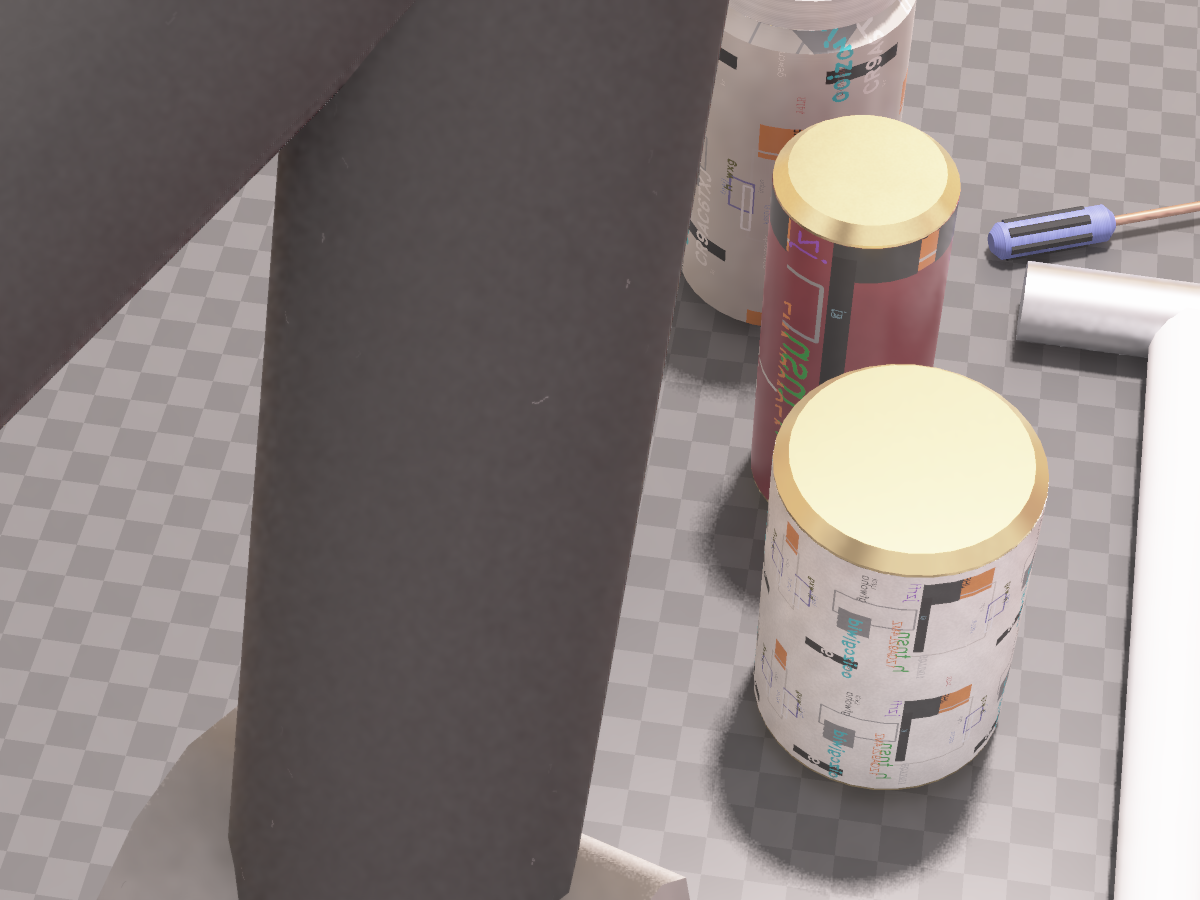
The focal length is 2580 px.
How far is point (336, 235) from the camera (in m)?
0.422
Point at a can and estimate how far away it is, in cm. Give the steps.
Location: (850, 261)
Edge pixels: (762, 304), (940, 317)
Span in the image = √((940 − 762)² + (317 − 304)²) = 178 px
Physical span ≈ 5.2 cm
Distance = focal length × physical span / span in the image = 2580 × 5.2 / 178 = 75.4 cm
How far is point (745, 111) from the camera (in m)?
0.795
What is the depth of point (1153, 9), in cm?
97.8
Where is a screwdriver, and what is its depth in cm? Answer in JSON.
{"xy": [1067, 229], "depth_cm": 88.6}
